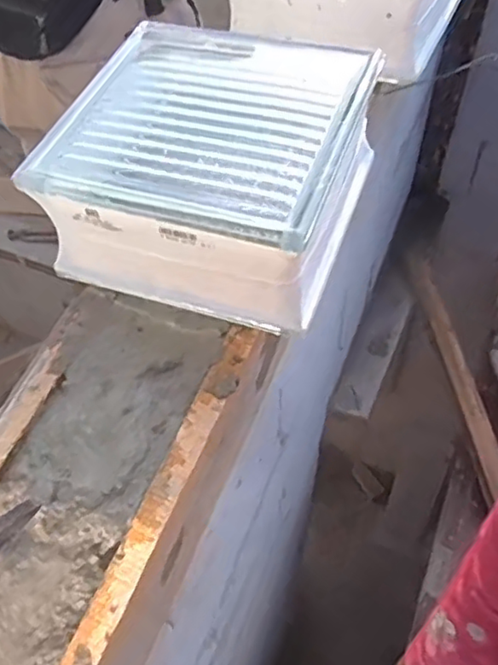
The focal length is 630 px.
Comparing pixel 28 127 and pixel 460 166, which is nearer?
pixel 28 127

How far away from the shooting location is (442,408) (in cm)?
260.6

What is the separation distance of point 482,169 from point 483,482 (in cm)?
88.5

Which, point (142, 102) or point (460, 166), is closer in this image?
point (142, 102)

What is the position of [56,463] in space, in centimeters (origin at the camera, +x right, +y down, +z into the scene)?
(-11.8, 8.0, 38.2)

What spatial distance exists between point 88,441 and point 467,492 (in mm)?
1256

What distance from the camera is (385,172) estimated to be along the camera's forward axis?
1504 millimetres

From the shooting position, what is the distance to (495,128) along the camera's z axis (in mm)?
1678

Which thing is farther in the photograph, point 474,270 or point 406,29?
point 474,270

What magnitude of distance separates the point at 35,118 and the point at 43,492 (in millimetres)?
734

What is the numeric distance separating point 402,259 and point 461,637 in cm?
126.4

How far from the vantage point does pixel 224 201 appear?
0.37 metres

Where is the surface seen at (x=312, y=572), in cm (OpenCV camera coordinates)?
(26.1, 99.6, 262.6)

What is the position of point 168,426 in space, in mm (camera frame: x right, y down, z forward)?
(-52, 60, 397)

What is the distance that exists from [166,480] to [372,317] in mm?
1234

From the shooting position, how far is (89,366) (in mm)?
414

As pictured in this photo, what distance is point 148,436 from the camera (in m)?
0.39

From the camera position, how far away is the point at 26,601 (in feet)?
1.11

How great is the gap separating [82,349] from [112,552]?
0.14 metres

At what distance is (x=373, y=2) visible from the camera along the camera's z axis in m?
0.52

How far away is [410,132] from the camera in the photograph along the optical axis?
5.112 ft

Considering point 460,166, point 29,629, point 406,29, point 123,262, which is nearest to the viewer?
point 29,629

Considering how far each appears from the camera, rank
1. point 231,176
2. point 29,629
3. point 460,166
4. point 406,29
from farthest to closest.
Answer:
1. point 460,166
2. point 406,29
3. point 231,176
4. point 29,629
